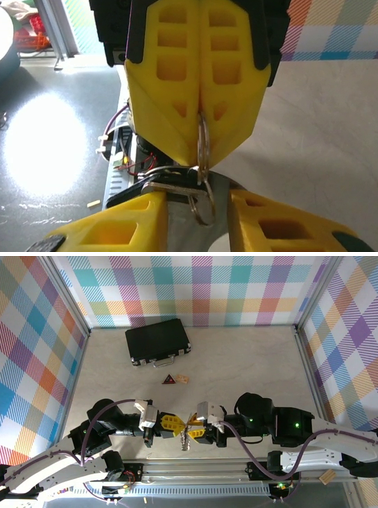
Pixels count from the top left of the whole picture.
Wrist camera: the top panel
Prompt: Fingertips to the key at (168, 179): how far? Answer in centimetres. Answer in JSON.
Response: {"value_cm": 1.3}

